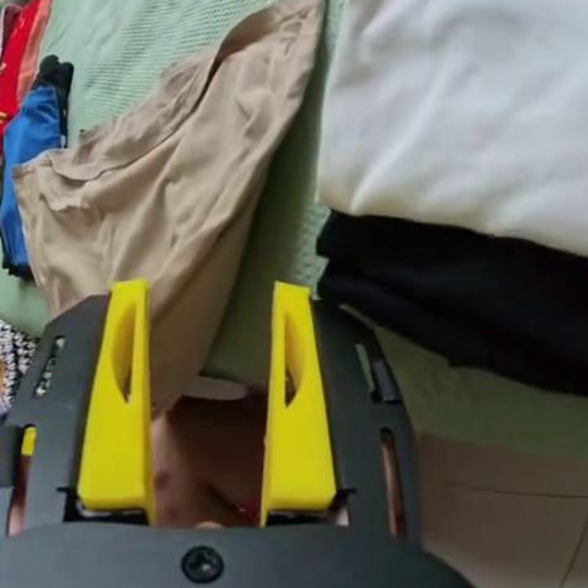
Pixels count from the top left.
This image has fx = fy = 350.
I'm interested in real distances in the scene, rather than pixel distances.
Q: how far between point 377,513 and point 72,150
Use a full sentence.
A: Point 72,150 lies at a distance from point 377,513 of about 56.4 cm.
Q: Which one is more distant from the lens: point 72,150 or point 151,132? Use a full sentence.
A: Between point 72,150 and point 151,132, the object deeper in the scene is point 72,150.
Q: I want to know how far point 497,345 is from the camera. Use a full sentence.
A: The estimated depth of point 497,345 from the camera is 12.4 cm.
Q: How far away does point 442,166 sit from the point where this was shot? Use a full sentence.
A: The estimated depth of point 442,166 from the camera is 11.9 cm.
Q: How far does the camera sit from point 377,513? Tell me briefly.
A: Point 377,513 lies at roughly 6.1 cm from the camera.
Q: What distance separates point 442,166 from point 151,132? Use a full sentence.
A: The vector from point 442,166 to point 151,132 has a length of 32.1 cm.
